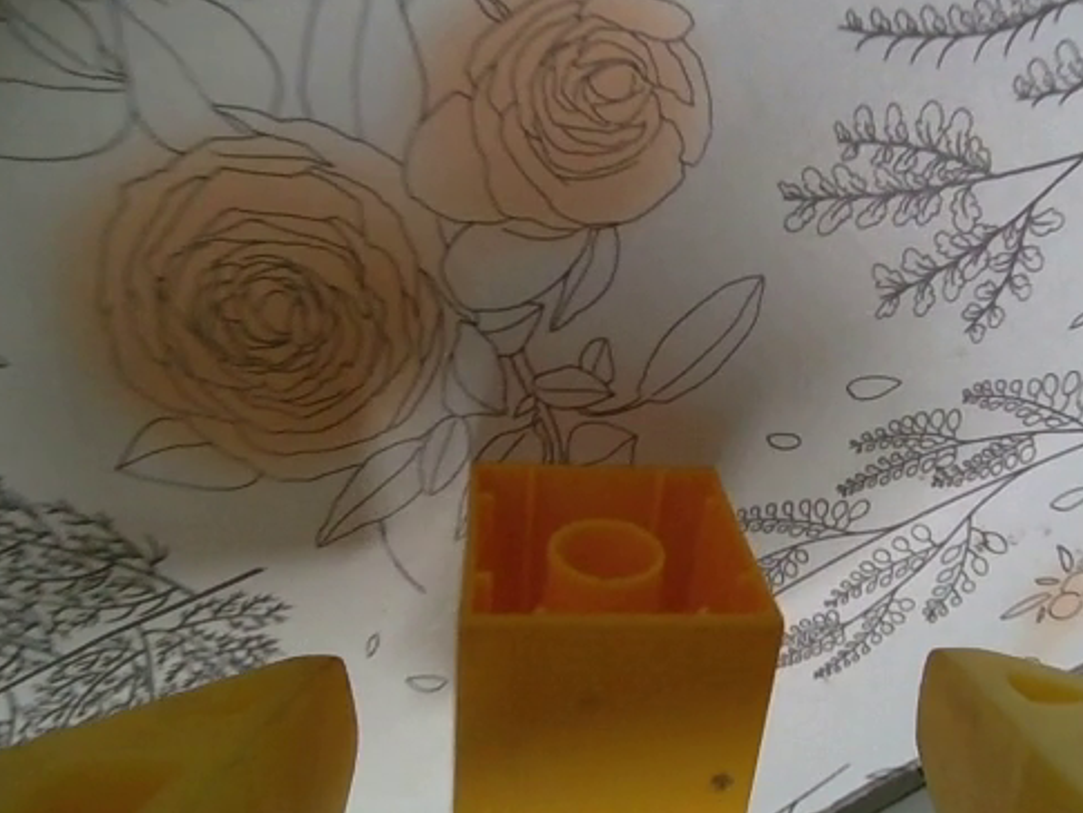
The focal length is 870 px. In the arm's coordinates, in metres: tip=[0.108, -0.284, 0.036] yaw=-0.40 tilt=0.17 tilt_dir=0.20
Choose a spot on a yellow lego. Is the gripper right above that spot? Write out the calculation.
Yellow lego: pixel (621, 626)
Where the gripper would land: (638, 690)
Offset right in the image: about -0.002 m
Offset up in the image: about 0.013 m
Image right, in the arm's axes = (cos(yaw), sin(yaw)) = (cos(-0.40), sin(-0.40)) = (0.921, -0.389)
Image up, in the arm's axes = (-sin(yaw), cos(yaw)) = (0.389, 0.921)
Move = offset right * image right + offset up * image up = -0.002 * (0.921, -0.389) + 0.013 * (0.389, 0.921) = (0.003, 0.013) m
New position = tip + move = (0.108, -0.284) + (0.003, 0.013) = (0.111, -0.271) m
Distance to move = sqrt(0.003^2 + 0.013^2) = 0.013 m
Lined up (within 0.02 m)? 0.013 < 0.02, so yes
